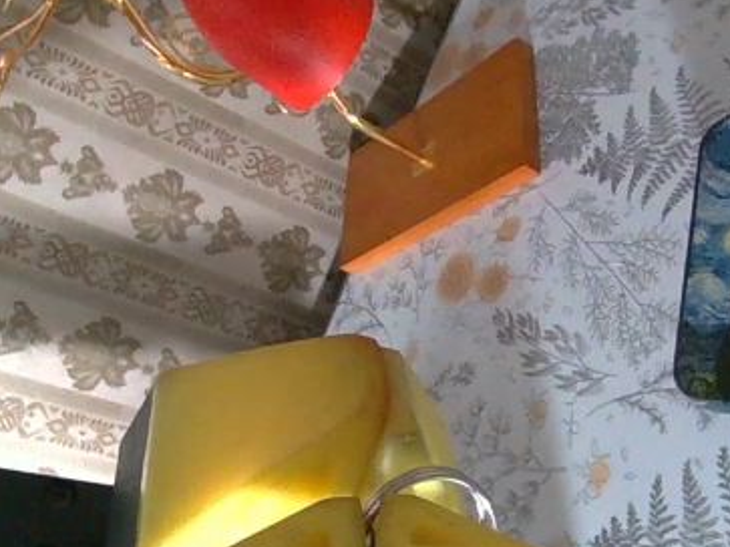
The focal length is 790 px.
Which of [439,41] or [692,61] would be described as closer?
[692,61]

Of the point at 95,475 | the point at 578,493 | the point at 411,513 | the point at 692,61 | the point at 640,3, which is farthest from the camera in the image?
the point at 95,475

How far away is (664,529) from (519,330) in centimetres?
15.8

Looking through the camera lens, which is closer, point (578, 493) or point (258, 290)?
point (578, 493)

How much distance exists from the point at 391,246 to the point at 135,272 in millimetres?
231

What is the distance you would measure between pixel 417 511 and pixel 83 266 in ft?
2.089

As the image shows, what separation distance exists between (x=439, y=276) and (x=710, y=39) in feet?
0.812

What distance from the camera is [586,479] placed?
43.4 cm

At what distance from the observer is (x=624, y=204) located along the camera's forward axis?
476mm

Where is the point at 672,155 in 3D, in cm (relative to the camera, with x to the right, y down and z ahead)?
(18.1, -6.9, 45.9)

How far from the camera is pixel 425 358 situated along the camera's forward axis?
0.581 metres

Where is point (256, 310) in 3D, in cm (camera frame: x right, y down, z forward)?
(-10.4, 3.5, 75.8)

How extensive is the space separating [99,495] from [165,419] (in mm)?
59

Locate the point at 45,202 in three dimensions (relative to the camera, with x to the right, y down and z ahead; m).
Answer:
(-0.266, -0.059, 0.647)

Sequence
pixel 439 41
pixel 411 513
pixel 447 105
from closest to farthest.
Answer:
1. pixel 411 513
2. pixel 447 105
3. pixel 439 41

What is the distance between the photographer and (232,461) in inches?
3.96

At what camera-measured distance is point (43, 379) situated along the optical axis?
672 millimetres

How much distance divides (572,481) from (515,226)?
18.4 cm

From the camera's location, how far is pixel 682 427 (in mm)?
397

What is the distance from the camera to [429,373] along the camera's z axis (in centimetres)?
57.1

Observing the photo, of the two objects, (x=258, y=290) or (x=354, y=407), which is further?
(x=258, y=290)

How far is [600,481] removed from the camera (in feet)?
1.397

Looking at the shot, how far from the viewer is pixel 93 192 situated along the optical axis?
66.5 cm
